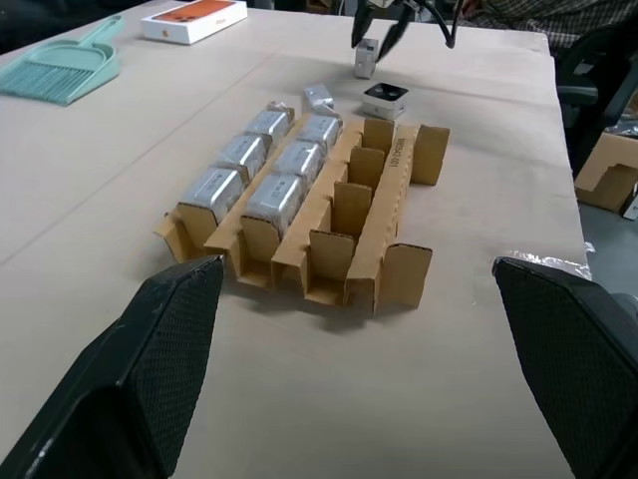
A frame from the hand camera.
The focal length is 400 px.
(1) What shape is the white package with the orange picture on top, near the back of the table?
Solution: It is a flat rectangular box.
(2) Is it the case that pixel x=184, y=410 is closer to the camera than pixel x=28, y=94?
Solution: yes
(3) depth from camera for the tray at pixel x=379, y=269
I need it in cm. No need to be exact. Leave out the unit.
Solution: 22
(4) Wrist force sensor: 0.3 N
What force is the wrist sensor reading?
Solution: 0.3 N
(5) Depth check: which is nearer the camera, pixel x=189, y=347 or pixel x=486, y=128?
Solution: pixel x=189, y=347
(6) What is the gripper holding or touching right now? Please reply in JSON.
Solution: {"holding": null, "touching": null}
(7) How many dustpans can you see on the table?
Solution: Just one
